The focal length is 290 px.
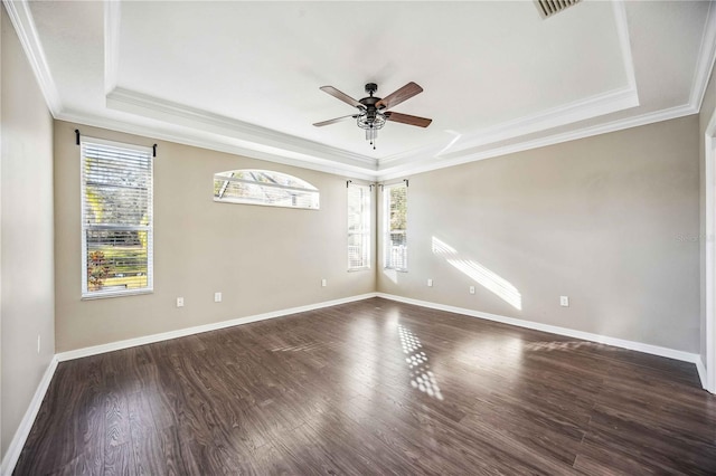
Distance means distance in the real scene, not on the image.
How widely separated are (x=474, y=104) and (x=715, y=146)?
1.97 metres

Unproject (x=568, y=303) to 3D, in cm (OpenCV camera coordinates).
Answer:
(270, 84, 375)

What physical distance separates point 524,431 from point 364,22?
2.95m

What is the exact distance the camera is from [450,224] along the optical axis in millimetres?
4996

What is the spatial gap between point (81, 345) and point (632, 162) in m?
6.38

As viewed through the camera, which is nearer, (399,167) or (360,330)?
(360,330)

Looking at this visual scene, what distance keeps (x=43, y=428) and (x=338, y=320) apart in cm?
313

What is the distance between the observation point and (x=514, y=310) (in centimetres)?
424

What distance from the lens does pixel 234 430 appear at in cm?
192

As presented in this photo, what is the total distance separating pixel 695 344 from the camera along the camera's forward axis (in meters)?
2.95

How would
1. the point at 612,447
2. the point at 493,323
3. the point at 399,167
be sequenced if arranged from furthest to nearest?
1. the point at 399,167
2. the point at 493,323
3. the point at 612,447

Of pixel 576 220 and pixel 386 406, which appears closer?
pixel 386 406

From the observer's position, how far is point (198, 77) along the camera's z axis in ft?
8.84

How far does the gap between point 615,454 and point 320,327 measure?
316cm

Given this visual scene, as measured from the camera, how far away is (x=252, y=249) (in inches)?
175

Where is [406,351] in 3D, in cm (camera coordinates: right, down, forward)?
(55, 127, 328)

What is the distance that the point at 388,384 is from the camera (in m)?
2.53

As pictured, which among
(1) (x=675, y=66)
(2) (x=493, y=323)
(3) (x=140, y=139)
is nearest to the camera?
(1) (x=675, y=66)

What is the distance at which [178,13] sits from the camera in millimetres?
1954

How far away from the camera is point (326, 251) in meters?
5.41

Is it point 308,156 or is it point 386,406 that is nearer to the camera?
point 386,406

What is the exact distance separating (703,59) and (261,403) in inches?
164

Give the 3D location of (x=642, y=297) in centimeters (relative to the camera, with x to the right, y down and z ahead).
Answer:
(315, 66, 323)
